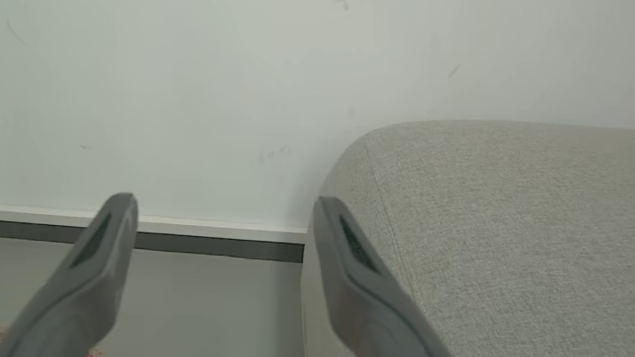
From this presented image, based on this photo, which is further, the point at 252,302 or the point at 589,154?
the point at 252,302

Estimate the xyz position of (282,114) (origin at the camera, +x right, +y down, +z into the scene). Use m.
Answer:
(-0.052, -0.090, 0.635)

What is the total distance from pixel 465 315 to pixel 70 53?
0.56m

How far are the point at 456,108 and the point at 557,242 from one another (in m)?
0.35

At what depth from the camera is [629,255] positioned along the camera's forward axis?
309mm

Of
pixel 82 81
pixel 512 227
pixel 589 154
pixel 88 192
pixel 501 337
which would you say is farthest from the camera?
pixel 88 192

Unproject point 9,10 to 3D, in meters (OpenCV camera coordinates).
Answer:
(-0.404, -0.224, 0.524)

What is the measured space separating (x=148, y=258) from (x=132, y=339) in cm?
16.5

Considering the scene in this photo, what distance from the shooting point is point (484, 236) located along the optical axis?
334 mm

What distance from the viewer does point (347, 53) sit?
1.958 ft

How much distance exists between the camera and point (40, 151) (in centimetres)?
63.5

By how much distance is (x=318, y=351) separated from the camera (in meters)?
0.41

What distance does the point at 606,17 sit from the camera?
1.962 ft

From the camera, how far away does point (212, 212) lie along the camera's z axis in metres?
0.72

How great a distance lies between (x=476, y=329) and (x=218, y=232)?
1.698 feet

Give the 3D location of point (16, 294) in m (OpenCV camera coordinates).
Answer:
(-0.466, 0.182, 0.621)

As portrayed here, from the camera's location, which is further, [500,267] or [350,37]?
[350,37]

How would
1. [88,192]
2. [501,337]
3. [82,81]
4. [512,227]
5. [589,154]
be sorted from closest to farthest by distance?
[501,337] → [512,227] → [589,154] → [82,81] → [88,192]

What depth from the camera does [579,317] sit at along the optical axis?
0.892 ft

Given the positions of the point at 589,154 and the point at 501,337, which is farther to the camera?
the point at 589,154

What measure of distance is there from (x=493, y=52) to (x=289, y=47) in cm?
25.5

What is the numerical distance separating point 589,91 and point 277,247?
48.9cm

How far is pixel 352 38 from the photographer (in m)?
0.59
